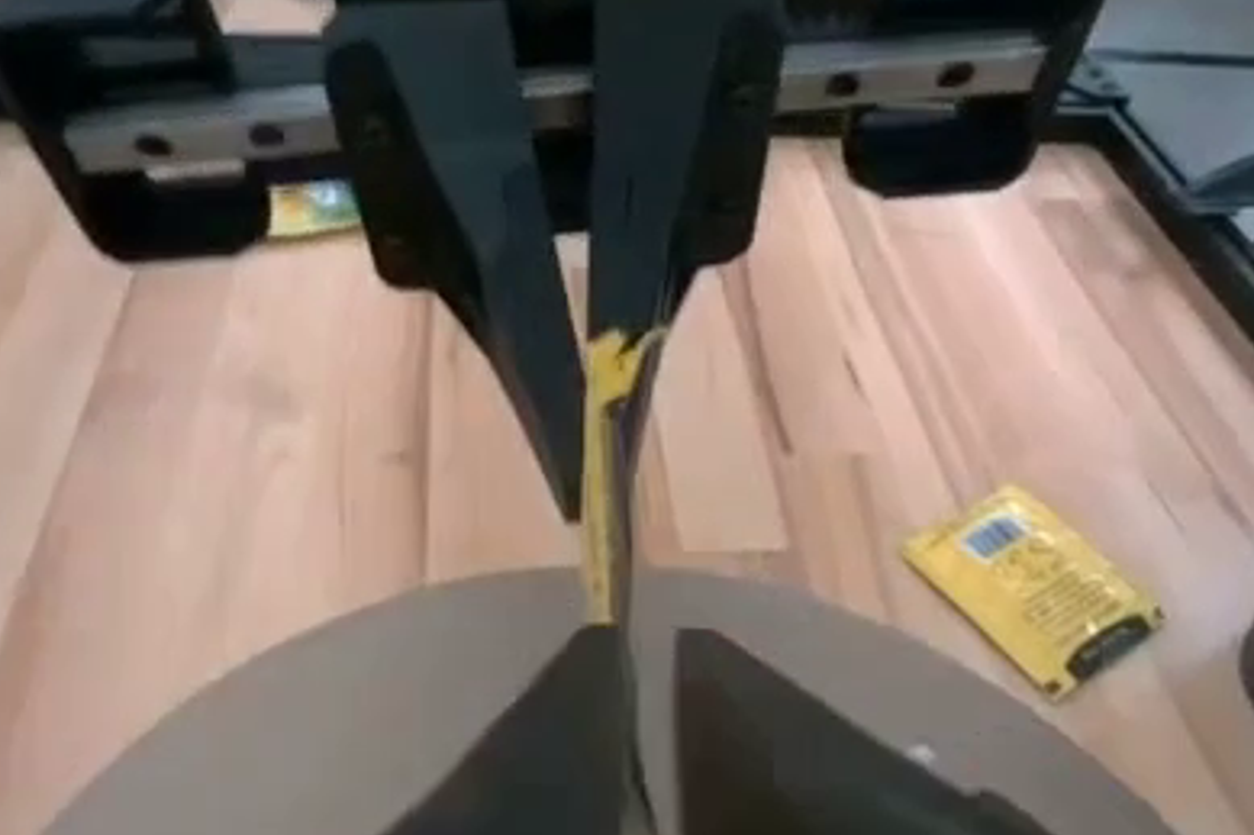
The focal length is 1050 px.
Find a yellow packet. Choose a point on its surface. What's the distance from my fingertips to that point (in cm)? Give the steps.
Where the fingertips would meet: at (662, 671), depth ≈ 10.9 cm
Yellow packet: at (1007, 562), depth ≈ 38.4 cm
Ahead = object depth - fingertip depth = 38.4 - 10.9 = 27.5 cm
Right of the fingertips ≈ 15.4 cm
Down from the fingertips ≈ 0.7 cm
Distance = √(ahead² + right² + down²) = √(27.5² + 15.4² + 0.7²) = 31.5 cm
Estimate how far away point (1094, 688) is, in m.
0.357
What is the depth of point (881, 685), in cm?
35.1
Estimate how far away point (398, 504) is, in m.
0.394
